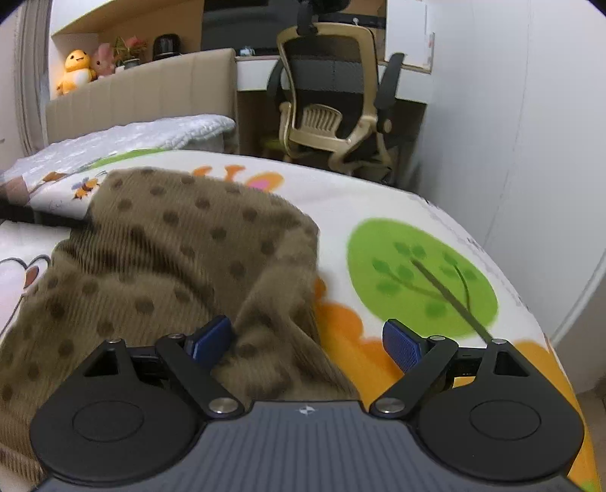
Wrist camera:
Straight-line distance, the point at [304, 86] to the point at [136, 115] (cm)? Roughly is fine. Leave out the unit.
86
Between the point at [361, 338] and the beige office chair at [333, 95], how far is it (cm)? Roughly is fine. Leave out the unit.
109
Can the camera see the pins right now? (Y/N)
N
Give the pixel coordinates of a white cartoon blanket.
[379, 197]
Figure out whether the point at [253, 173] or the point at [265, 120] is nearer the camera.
point at [253, 173]
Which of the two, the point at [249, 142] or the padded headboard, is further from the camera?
point at [249, 142]
